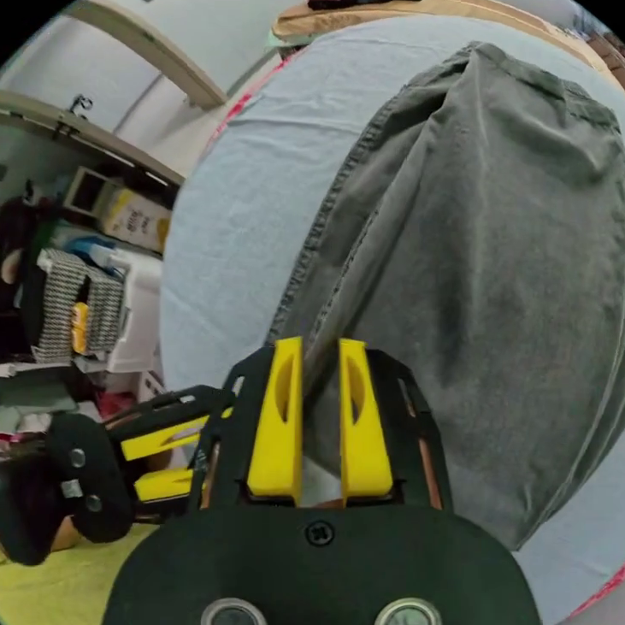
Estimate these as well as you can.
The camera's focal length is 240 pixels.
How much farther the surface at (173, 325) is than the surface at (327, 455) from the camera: 13.5 cm.
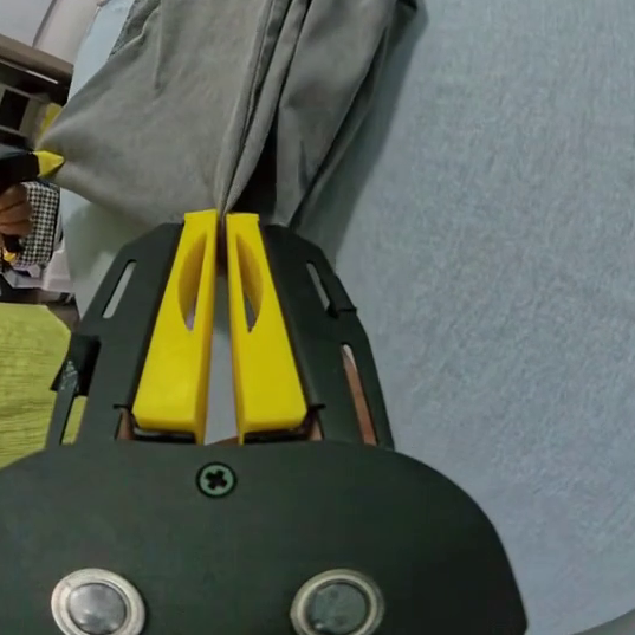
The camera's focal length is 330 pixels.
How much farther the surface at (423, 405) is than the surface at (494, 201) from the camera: 4.0 cm.
